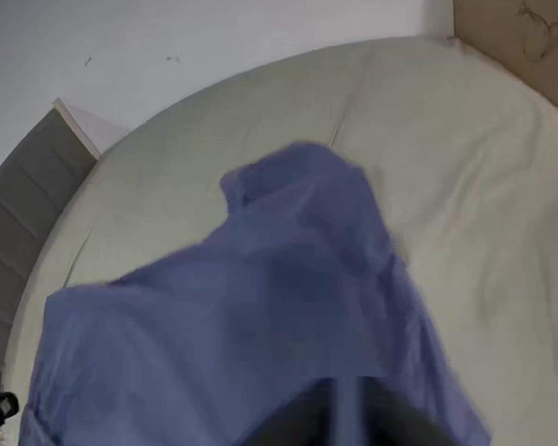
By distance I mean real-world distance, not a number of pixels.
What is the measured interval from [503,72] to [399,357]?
588 millimetres

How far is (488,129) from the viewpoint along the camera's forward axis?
24.7 cm

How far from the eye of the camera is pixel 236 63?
2.683 ft

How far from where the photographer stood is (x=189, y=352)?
209 millimetres

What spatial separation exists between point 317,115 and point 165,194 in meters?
0.266

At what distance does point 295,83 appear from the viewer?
0.536 m

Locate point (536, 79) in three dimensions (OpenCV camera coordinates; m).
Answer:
(0.443, -0.313, 0.284)

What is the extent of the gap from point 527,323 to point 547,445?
0.296 ft

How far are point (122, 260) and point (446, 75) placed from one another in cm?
61.8

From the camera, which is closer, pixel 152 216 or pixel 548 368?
pixel 548 368

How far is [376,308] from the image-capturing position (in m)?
0.168

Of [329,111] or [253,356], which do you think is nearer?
[253,356]

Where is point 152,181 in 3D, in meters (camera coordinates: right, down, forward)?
(-0.247, -0.087, 0.483)

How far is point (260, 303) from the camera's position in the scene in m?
0.211

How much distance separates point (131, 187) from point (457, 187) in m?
0.580

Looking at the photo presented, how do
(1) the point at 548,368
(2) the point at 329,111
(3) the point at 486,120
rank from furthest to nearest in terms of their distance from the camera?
(2) the point at 329,111, (3) the point at 486,120, (1) the point at 548,368

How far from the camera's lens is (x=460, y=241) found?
0.173 m

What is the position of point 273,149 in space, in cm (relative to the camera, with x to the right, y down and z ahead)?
(-1.0, -10.1, 36.0)

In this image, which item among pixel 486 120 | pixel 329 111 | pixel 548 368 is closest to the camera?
pixel 548 368

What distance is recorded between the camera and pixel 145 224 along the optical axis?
1.254 feet

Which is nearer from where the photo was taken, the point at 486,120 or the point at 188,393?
the point at 188,393

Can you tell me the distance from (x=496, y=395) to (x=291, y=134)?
378 millimetres

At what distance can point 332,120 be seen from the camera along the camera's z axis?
36.2 cm
